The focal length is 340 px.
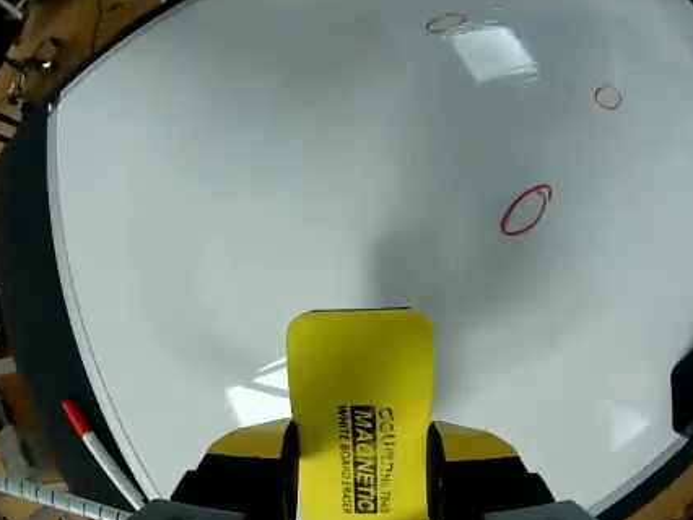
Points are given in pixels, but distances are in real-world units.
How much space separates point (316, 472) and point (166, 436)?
0.17 metres

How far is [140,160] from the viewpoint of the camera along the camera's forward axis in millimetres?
229

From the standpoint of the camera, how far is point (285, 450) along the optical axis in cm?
9.6

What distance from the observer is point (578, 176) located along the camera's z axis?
20.0 cm

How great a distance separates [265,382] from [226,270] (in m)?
0.08

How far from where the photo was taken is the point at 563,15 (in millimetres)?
209

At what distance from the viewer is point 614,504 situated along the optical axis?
0.575ft

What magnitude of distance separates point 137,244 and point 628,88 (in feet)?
1.42

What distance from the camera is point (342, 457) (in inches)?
4.26

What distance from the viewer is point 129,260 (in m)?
0.22

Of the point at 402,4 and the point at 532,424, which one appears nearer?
the point at 532,424

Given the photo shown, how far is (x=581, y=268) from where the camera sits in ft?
0.64

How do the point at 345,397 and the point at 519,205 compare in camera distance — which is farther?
the point at 519,205

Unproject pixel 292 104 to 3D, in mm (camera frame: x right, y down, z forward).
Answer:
(-39, -108, 220)

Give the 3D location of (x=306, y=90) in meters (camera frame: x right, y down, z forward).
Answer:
(-0.029, -0.120, 0.220)

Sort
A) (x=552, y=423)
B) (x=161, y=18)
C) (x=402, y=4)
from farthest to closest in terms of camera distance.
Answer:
(x=161, y=18) → (x=402, y=4) → (x=552, y=423)

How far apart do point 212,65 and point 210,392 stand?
24.8 cm

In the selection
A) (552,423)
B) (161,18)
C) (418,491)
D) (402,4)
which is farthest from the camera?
(161,18)

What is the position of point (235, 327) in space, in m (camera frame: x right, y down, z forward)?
(-0.073, 0.043, 0.212)

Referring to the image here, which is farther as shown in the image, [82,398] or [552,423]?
[82,398]

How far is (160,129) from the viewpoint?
0.23 metres

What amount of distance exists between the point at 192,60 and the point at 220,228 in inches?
6.08

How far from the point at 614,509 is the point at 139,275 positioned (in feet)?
1.49
